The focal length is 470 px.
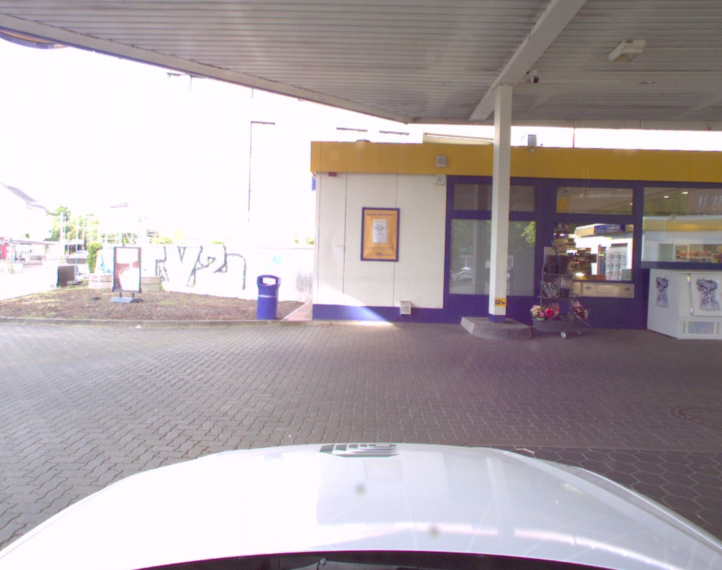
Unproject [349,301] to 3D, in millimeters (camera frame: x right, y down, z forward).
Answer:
(-232, 317, 9414)

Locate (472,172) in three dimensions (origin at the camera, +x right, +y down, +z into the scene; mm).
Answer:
(2167, -2184, 9162)

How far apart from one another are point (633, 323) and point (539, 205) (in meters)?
2.94

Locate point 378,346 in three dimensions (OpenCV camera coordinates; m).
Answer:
(0.27, 0.94, 7.39)

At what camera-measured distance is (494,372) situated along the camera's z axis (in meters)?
6.07

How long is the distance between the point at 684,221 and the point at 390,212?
34.0 feet

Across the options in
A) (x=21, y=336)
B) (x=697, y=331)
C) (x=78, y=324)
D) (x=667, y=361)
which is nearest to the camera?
(x=667, y=361)

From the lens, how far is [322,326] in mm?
9223

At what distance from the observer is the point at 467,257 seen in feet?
30.9

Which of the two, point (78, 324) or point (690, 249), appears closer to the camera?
point (78, 324)

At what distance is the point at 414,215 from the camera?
9299 millimetres

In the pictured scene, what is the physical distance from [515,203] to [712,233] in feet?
27.6

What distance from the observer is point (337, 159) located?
9.19 metres

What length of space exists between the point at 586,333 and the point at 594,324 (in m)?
0.87

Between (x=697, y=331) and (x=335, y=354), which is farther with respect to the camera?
(x=697, y=331)

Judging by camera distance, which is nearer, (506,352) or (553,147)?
(506,352)

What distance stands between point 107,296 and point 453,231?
39.3 feet

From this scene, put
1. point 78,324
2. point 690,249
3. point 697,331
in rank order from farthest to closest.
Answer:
point 690,249, point 78,324, point 697,331

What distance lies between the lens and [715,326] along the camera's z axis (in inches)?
331

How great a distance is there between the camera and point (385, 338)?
26.1ft

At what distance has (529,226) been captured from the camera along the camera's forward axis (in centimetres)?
935

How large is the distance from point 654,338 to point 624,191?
11.6 feet

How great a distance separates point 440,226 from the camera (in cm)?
931
